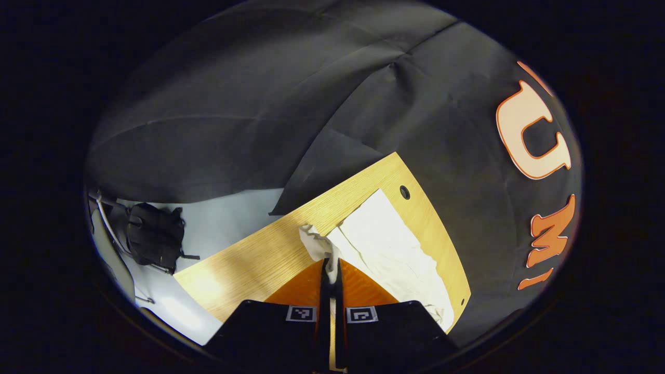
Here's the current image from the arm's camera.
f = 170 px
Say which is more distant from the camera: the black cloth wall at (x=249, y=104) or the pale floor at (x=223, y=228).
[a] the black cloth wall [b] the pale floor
[b]

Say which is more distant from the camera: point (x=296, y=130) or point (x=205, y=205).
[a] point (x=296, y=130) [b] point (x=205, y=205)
[b]

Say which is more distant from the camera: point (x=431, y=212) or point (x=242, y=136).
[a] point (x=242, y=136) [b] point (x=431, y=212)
[b]

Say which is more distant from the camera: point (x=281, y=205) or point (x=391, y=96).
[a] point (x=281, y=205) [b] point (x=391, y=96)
[a]

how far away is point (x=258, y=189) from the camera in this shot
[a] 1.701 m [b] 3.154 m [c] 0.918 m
[c]

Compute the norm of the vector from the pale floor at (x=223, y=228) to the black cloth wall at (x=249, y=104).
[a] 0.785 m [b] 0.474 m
[a]

